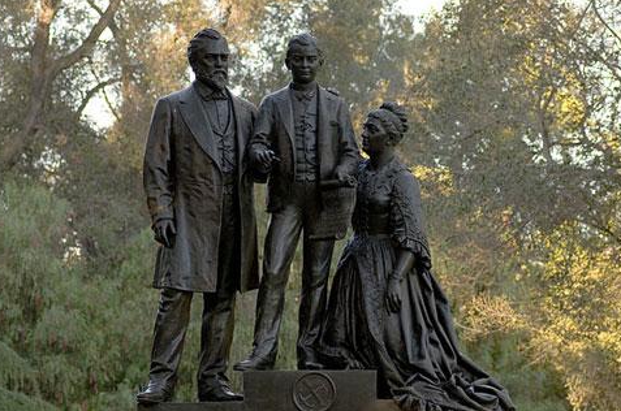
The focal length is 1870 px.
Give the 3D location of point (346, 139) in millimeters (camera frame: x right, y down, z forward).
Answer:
(202, -365, 10357)

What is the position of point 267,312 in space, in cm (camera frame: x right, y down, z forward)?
(-23, 59, 1021)

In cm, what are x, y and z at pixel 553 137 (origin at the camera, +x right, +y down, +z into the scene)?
(254, -71, 1940)

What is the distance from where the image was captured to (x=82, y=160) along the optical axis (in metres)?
28.6

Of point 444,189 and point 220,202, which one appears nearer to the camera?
point 220,202

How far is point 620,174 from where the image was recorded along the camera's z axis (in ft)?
58.0

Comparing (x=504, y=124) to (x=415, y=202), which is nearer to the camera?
(x=415, y=202)

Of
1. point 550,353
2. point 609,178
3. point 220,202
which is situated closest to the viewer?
point 220,202

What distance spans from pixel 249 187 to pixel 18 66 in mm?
18580

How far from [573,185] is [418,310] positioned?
26.1 feet

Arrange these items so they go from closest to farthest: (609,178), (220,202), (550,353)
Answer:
(220,202) → (609,178) → (550,353)

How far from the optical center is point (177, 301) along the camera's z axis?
1012 centimetres

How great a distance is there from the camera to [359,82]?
30502 mm

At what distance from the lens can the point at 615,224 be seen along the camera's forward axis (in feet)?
59.4

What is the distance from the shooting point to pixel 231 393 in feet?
33.3

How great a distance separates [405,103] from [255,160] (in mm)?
11583

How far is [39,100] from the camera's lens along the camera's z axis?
28421 millimetres

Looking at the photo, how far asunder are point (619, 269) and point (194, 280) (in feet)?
28.3

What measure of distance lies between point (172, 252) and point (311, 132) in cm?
104

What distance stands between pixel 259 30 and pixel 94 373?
853cm

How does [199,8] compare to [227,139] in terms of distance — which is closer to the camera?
[227,139]

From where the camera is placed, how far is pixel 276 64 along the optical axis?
28925mm

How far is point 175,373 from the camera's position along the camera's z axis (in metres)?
10.1
